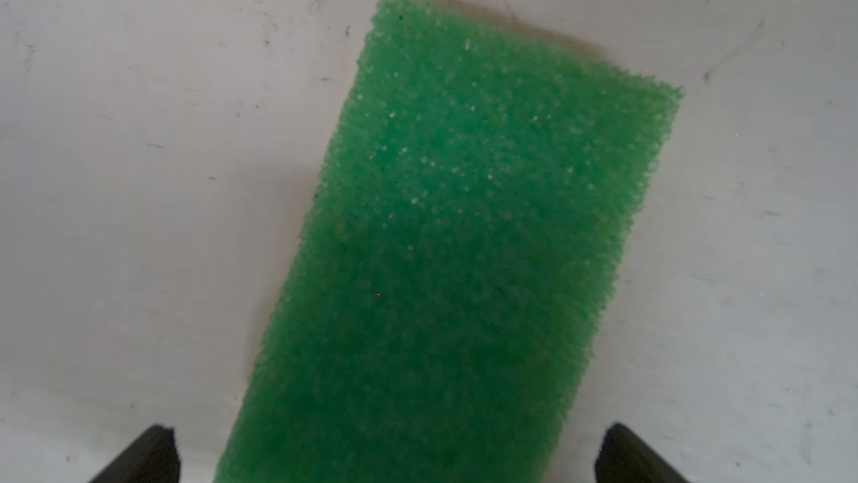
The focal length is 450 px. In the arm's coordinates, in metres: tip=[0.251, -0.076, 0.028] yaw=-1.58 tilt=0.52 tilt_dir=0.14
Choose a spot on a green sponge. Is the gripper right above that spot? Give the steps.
Green sponge: at (422, 358)
Going straight down, the gripper lands at: (380, 441)
Offset right in the image ≈ 0.009 m
Offset up in the image ≈ 0.017 m
Image right, in the arm's axes = (cos(yaw), sin(yaw)) = (cos(-1.58), sin(-1.58)) = (-0.009, -1.000)
Image up, in the arm's axes = (-sin(yaw), cos(yaw)) = (1.000, -0.009)
Move = offset right · image right + offset up · image up = 0.009 · (-0.009, -1.000) + 0.017 · (1.000, -0.009) = (0.017, -0.009) m
Goal = tip + move = (0.251, -0.076) + (0.017, -0.009) = (0.268, -0.085) m
Distance to move = √(0.017² + (-0.009)²) = 0.019 m
Lined up (within 0.02 m)? 0.019 < 0.02, so yes
